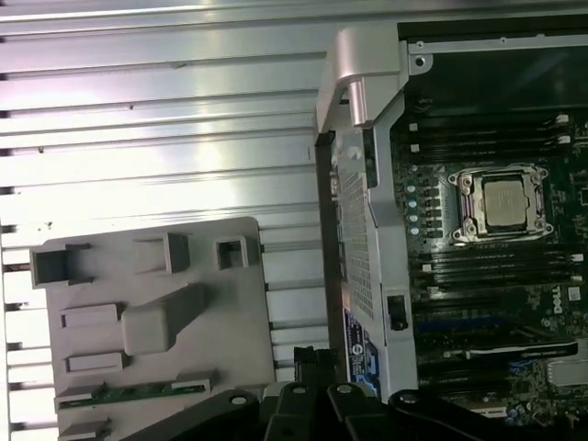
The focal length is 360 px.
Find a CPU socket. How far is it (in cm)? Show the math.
Location: (501, 197)
Opposite edges: (461, 207), (543, 200)
Span in the image = √((543 − 461)² + (207 − 200)²) = 82 px
Physical span ≈ 8.4 cm
Distance from the camera = focal length × physical span / span in the image = 360 × 8.4 / 82 = 36.9 cm
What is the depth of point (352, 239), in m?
0.285
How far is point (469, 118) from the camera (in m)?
0.361
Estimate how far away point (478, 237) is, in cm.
35.7
